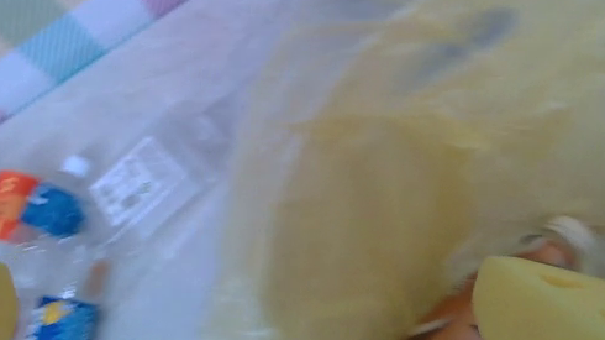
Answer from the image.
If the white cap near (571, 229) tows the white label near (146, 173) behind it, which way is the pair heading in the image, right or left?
right
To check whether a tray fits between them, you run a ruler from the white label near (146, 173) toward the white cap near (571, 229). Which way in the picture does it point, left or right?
right
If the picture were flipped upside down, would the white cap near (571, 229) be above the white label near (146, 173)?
yes
